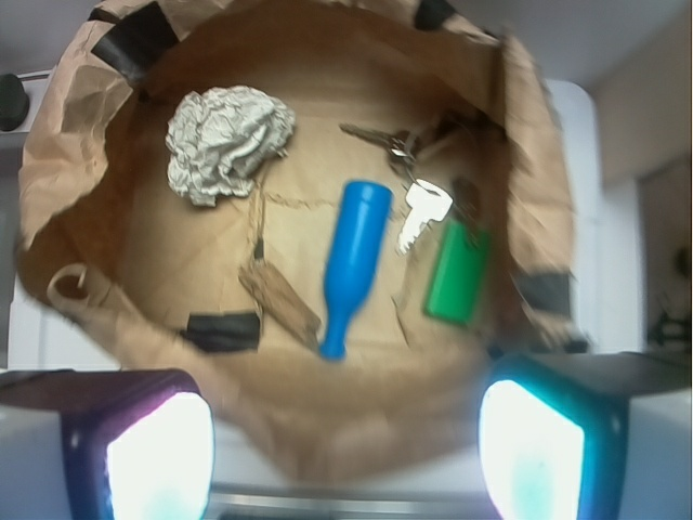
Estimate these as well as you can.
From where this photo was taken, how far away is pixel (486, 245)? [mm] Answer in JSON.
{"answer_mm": 233}
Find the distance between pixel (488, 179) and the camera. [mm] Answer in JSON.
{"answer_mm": 234}
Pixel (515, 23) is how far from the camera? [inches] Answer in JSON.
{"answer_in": 8.4}
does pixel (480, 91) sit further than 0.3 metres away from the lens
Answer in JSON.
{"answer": false}
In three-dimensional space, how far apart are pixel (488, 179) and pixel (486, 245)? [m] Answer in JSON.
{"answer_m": 0.044}
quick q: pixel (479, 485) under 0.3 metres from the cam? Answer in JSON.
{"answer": true}
